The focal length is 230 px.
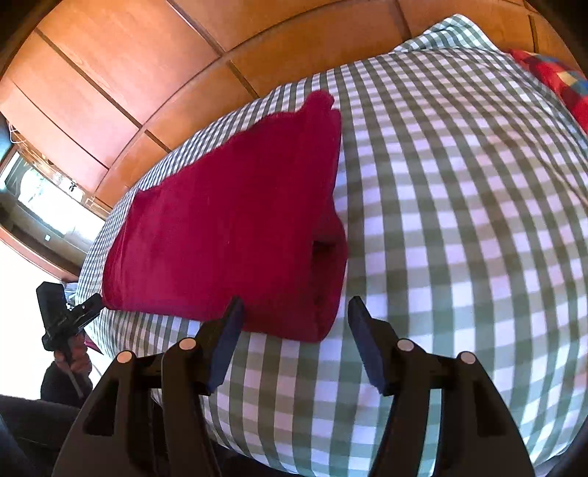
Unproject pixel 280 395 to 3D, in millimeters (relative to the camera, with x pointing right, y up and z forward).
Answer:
(-9, -108, 136)

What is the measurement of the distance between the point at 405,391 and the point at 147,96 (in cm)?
78.8

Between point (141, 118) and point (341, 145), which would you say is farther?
point (141, 118)

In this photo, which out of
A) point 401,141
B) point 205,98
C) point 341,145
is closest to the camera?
point 401,141

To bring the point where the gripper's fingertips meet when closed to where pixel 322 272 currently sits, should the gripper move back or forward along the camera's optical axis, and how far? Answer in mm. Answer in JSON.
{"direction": "forward", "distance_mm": 26}

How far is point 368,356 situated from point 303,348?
0.072m

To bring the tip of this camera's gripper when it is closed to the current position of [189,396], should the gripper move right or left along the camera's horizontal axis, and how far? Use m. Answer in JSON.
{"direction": "left", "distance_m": 0.032}

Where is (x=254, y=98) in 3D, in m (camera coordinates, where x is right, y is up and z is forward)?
(-0.100, 0.377, 0.485)

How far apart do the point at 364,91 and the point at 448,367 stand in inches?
13.36

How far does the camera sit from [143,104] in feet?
1.572

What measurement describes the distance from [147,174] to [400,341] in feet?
2.764

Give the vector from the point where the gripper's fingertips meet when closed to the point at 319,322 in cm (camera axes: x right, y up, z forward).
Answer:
(1.6, -1.4, 1.1)

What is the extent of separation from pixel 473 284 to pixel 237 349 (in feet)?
0.600

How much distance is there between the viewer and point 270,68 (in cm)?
40.5

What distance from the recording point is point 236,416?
0.143 m

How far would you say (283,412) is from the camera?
0.129 meters

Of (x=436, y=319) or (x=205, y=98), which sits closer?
(x=436, y=319)

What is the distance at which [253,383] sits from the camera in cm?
15.0

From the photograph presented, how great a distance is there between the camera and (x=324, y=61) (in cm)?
37.5

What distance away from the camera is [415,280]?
0.131 meters

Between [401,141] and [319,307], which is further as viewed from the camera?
[401,141]

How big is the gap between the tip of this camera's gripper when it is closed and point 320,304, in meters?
0.024

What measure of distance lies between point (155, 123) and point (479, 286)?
2.739 ft

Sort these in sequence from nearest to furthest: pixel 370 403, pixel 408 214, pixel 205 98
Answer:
pixel 370 403 → pixel 408 214 → pixel 205 98

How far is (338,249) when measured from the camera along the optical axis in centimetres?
15.9

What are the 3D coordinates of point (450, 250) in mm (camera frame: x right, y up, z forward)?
(108, -4, 128)

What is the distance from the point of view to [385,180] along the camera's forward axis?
179mm
